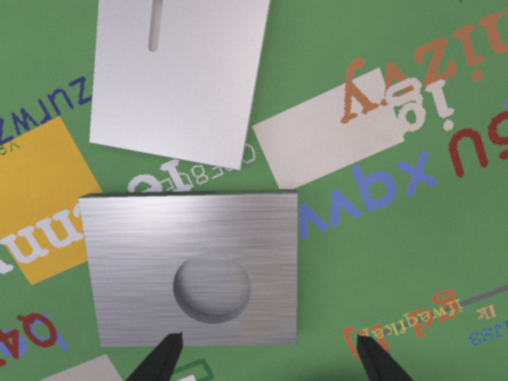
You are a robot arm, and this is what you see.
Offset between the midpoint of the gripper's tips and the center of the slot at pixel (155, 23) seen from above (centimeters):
12.9 centimeters
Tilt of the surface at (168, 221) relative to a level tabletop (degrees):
0°
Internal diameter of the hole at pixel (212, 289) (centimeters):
4.2 centimeters
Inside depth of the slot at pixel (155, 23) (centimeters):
0.5 centimeters
